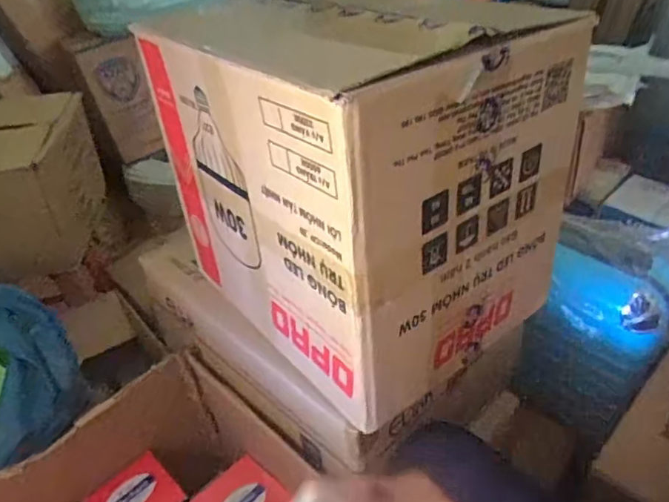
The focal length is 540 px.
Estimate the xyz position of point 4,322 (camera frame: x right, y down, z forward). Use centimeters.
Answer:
(-51.7, 11.0, 86.3)

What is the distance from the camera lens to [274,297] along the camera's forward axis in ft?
2.097

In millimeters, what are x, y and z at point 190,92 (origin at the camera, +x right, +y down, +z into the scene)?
(-157, -174, 586)

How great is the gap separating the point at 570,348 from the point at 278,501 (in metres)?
0.530

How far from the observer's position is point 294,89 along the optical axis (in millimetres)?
409

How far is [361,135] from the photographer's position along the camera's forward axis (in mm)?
394

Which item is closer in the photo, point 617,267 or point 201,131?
point 201,131

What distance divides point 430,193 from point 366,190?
0.080m

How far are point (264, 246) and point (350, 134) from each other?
24.0 centimetres

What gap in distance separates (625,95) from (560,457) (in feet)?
2.949

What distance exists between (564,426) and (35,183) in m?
1.074

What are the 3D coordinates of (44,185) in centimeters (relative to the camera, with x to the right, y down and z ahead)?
(-57.1, -13.0, 107.3)

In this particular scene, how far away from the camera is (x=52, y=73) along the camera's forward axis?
1.802 metres

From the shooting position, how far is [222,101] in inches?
20.75

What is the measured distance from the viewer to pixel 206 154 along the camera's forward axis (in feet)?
2.052

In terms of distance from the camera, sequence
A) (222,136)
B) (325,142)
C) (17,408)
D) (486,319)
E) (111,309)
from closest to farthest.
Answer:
1. (325,142)
2. (222,136)
3. (486,319)
4. (17,408)
5. (111,309)

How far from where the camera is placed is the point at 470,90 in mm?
431

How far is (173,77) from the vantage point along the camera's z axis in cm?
60.5

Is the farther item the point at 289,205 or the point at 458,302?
the point at 458,302

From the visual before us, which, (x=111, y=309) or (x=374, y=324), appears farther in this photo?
(x=111, y=309)

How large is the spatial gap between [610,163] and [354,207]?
1.709 metres

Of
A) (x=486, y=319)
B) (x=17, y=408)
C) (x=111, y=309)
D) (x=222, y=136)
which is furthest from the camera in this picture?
(x=111, y=309)

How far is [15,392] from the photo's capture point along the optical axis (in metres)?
0.842
